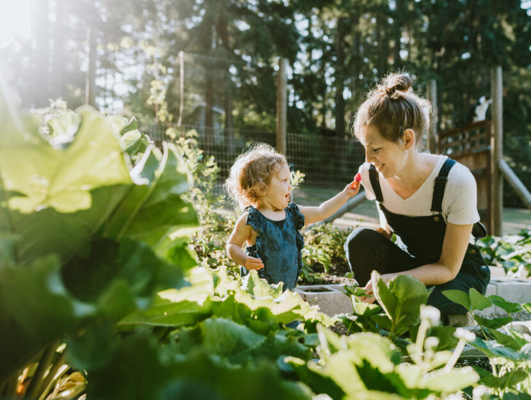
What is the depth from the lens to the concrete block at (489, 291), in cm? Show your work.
Opposite edges: (496, 282), (479, 315)
Actual size parallel to the image plane ≈ 27.4 cm
Size in pixels = √((496 - 479)² + (315 - 282)²) = 37 px
Focal length ≈ 420 px
Depth = focal length · actual size / size in pixels = 420 · 27.4 / 37 = 311.0 cm
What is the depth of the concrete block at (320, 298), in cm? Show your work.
Opposite edges: (295, 289), (352, 311)
Actual size parallel to the image plane ≈ 42.5 cm
Size in pixels = √((352 - 295)² + (311 - 289)²) = 61 px
Depth = focal length · actual size / size in pixels = 420 · 42.5 / 61 = 292.6 cm
